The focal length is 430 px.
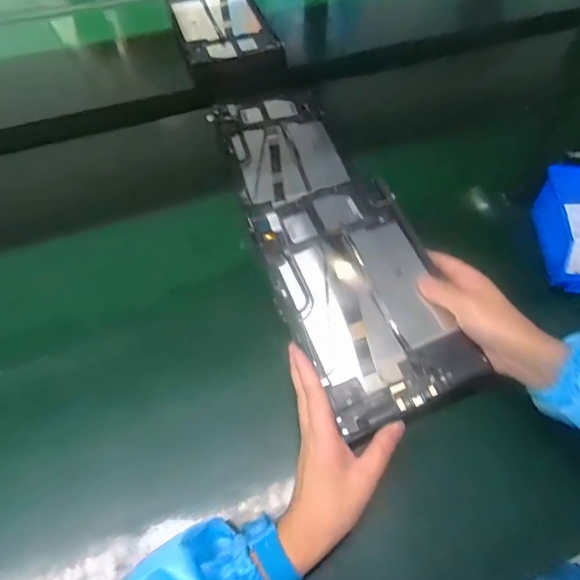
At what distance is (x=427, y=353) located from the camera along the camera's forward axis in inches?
15.10

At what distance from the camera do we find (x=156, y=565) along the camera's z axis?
0.306 m

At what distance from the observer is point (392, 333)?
0.393 meters

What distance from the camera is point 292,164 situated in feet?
1.877

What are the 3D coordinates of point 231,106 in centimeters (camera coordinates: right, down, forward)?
(-8.4, -26.9, 62.9)

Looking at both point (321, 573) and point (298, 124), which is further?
point (298, 124)

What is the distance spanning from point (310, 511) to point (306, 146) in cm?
44.7

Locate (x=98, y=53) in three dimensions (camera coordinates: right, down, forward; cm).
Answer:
(-49.5, -61.2, 113.3)

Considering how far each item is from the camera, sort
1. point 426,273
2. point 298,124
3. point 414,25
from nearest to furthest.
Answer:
point 426,273
point 298,124
point 414,25

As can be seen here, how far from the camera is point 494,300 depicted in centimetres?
37.2

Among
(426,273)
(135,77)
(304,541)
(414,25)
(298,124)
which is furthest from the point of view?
(414,25)

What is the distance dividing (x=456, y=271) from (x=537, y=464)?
194 mm

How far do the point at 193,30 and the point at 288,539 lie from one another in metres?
0.767

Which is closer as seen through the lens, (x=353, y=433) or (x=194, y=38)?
(x=353, y=433)

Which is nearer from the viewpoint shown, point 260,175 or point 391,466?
point 391,466

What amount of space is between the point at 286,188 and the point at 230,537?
39.2cm

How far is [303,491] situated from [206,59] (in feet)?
2.177

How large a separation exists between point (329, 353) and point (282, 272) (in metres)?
0.095

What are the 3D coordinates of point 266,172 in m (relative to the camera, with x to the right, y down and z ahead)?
(-0.030, -0.156, 0.569)

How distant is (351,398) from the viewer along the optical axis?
37.0 centimetres

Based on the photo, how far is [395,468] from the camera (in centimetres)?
41.8

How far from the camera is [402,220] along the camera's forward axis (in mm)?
449

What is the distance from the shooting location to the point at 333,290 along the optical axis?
0.417 metres
